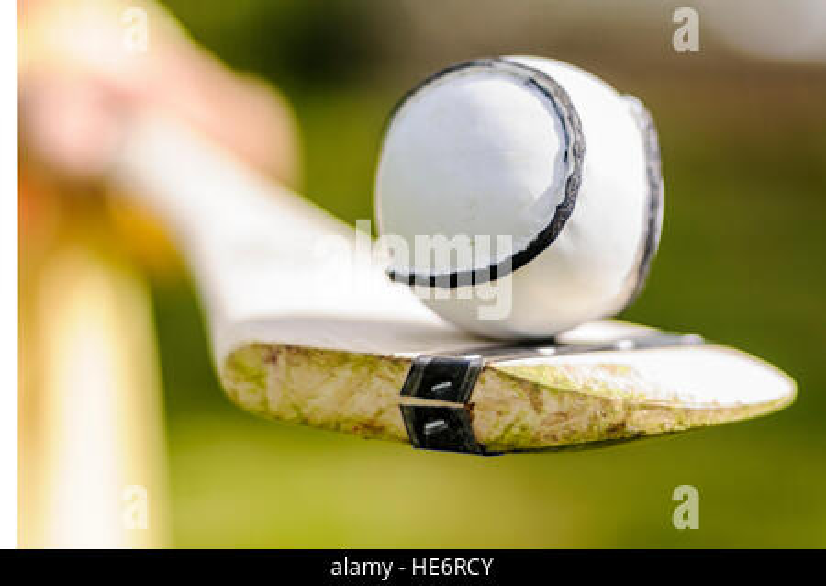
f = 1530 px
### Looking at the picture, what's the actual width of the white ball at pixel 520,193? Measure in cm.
7.0 cm

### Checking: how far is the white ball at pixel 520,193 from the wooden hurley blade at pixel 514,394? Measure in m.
0.047 m

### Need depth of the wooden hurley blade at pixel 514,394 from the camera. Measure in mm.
349 mm

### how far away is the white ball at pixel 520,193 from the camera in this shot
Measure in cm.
35.8 cm

